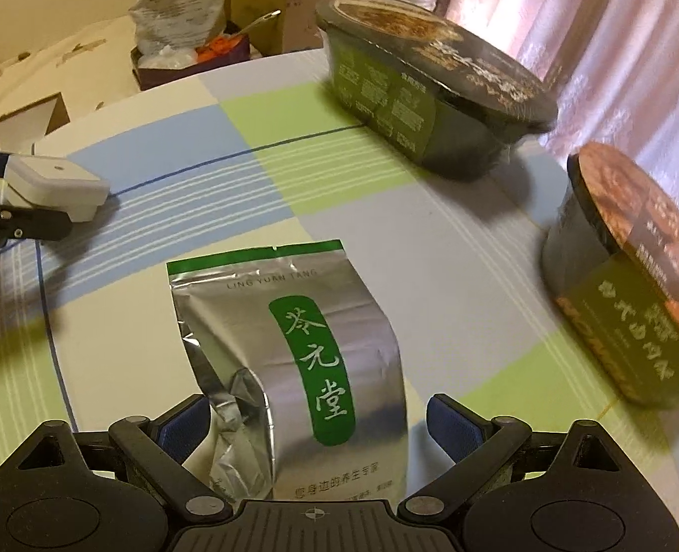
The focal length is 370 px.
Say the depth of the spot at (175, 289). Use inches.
5.3
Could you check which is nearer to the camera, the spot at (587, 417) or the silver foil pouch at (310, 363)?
silver foil pouch at (310, 363)
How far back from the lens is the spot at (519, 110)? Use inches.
7.7
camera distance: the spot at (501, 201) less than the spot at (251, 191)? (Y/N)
N.
